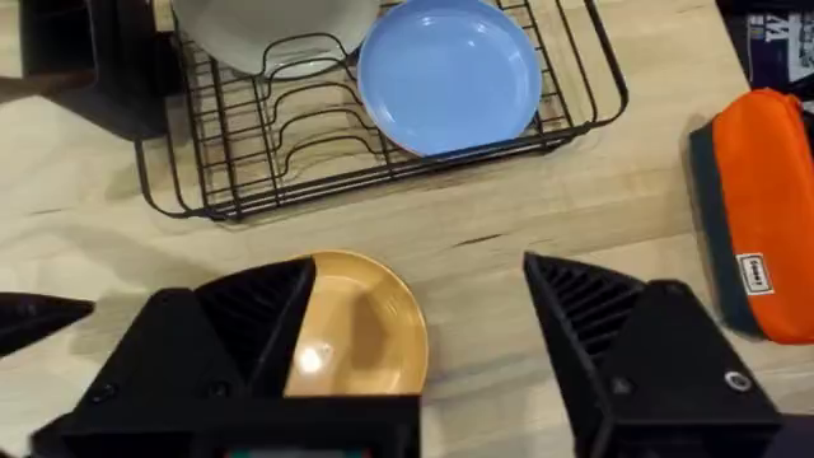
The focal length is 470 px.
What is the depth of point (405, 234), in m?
0.454
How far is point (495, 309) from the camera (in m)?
0.443
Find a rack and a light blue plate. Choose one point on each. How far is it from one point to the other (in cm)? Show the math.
Rack: pixel (380, 140), depth ~ 46.7 cm
Light blue plate: pixel (448, 74), depth ~ 47.0 cm
Offset across the image ~ 9.6 cm
Depth offset = 47.0 - 46.7 = 0.3 cm
Total distance = sqrt(offset across the image**2 + depth offset**2) = sqrt(9.6**2 + 0.3**2) = 9.6 cm
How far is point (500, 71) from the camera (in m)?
0.471
